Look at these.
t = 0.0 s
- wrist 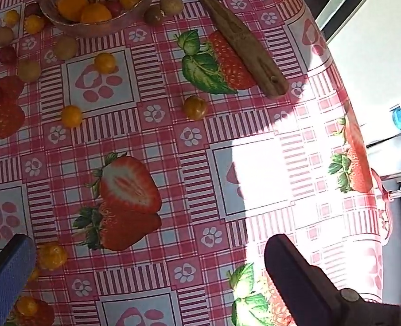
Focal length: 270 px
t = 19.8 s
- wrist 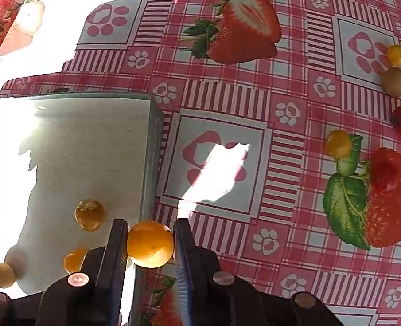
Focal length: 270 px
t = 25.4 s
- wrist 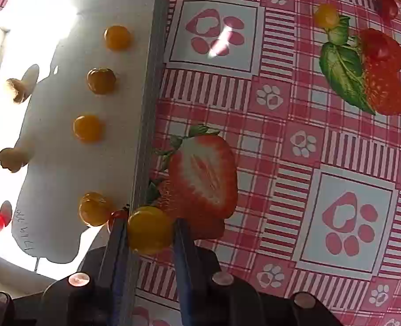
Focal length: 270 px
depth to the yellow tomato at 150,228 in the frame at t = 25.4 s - 11.5 cm
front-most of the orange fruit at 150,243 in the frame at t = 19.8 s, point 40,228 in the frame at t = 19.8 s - the orange fruit at 150,243 in the frame at t = 19.8 s
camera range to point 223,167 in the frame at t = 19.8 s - 19.4 cm
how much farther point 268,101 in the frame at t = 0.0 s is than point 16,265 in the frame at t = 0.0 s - 19.3 cm
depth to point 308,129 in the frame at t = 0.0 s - 26.7 cm
